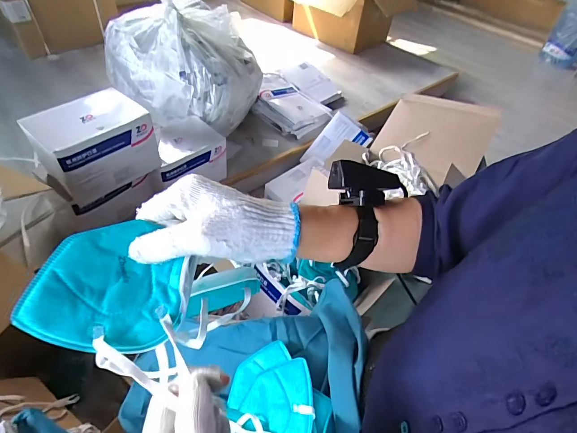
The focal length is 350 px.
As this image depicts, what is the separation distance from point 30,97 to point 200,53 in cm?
82.3

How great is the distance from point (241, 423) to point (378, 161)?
676mm

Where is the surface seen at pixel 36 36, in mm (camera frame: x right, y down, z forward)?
(-1131, -808, 1526)

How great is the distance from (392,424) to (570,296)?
186 mm

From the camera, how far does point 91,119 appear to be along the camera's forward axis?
84.6 cm

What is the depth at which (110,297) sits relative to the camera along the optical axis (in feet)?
0.887

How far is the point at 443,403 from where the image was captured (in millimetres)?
262

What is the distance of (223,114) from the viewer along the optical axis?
3.922 feet

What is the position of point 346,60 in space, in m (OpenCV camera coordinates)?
(0.325, -0.875, 1.961)

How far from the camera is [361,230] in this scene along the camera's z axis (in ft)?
1.150

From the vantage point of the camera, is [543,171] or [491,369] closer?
[491,369]

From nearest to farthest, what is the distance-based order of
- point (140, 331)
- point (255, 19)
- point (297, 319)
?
point (140, 331)
point (297, 319)
point (255, 19)

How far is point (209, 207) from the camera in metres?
0.290

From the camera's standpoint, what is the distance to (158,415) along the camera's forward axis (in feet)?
0.749

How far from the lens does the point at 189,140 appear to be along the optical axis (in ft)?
3.680

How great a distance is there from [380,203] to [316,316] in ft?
0.826

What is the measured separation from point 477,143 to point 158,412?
0.999m

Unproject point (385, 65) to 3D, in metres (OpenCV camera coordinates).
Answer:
(0.559, -0.876, 2.043)

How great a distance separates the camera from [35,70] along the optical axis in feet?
4.651

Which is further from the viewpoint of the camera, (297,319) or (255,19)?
(255,19)

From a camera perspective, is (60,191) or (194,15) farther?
(194,15)

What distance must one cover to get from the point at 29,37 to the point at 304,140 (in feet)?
4.376

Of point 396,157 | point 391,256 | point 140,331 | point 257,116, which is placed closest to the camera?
point 140,331
